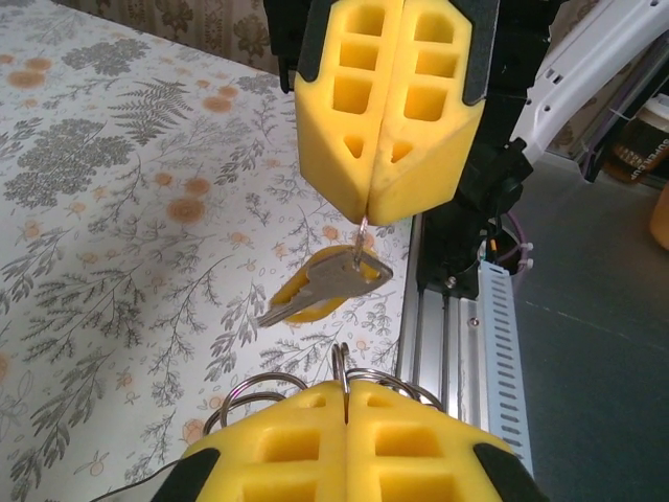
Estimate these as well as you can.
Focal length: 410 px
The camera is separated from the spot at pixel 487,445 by 64 millimeters.
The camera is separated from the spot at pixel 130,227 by 415 millimeters.
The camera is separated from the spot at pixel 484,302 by 465 millimeters.
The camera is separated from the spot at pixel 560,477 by 354 millimeters.
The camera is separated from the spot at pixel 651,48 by 602 millimeters.
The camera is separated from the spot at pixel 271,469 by 60 millimeters.
